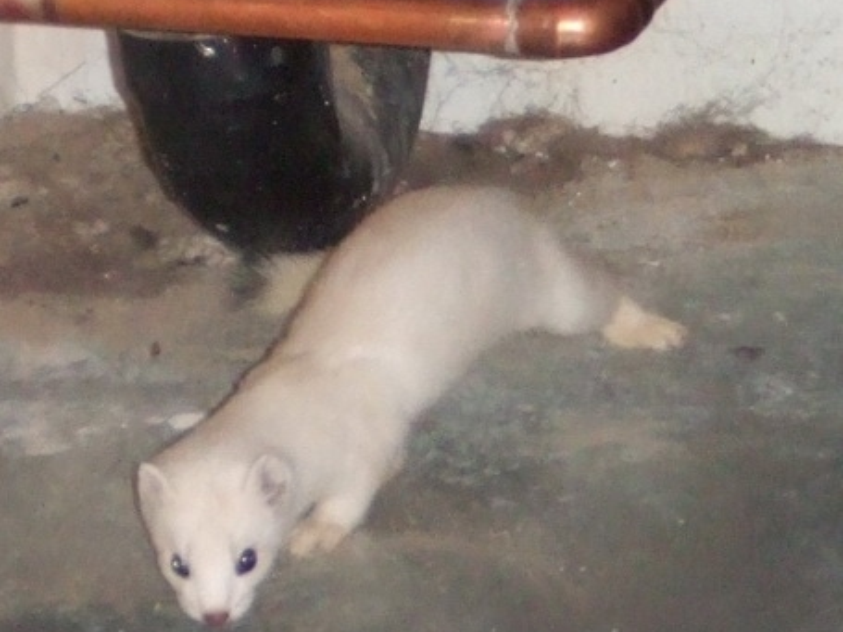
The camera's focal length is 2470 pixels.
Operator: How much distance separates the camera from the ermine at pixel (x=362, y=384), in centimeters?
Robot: 78.8
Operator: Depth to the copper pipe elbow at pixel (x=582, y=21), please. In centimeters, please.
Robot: 65.8
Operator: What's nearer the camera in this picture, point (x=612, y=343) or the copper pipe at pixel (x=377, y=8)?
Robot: copper pipe at pixel (x=377, y=8)
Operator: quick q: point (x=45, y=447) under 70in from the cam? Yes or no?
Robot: yes
